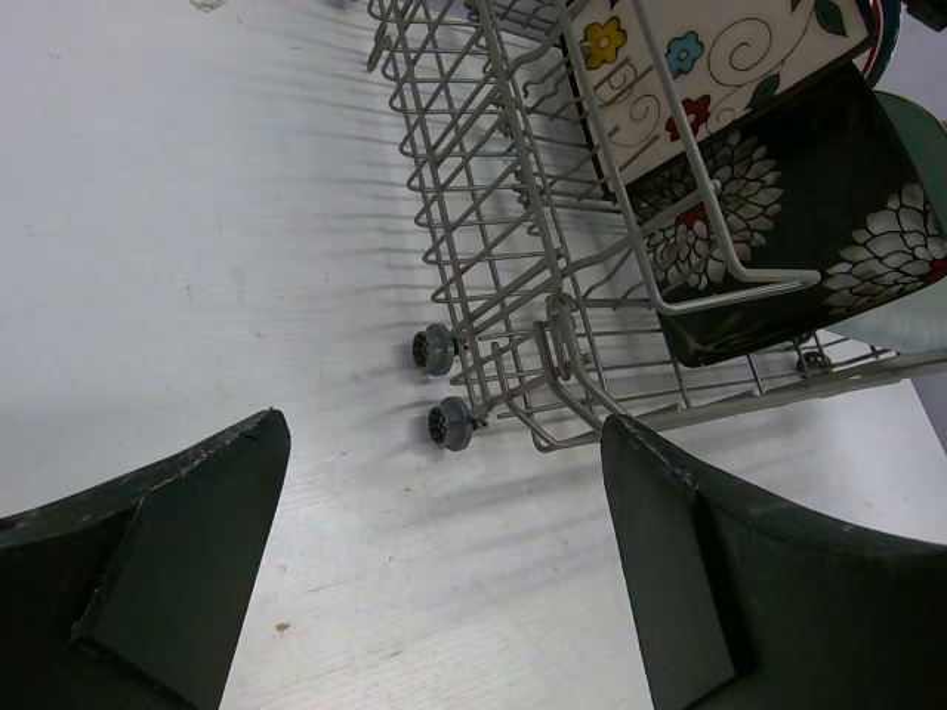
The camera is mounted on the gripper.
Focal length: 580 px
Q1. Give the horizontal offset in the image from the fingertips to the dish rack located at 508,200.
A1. Close to 1.6in to the right.

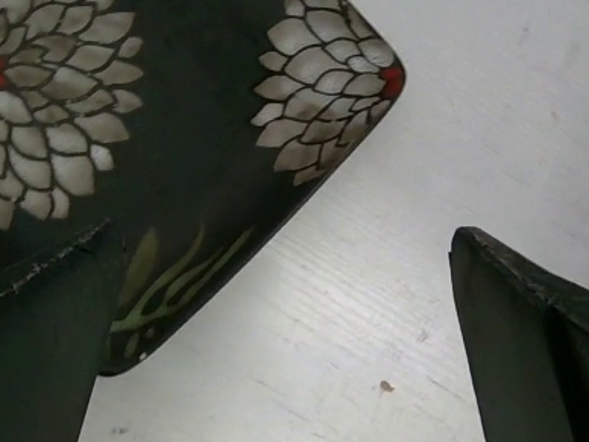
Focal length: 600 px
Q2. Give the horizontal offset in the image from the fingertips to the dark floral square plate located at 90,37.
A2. Close to 3.6in to the left.

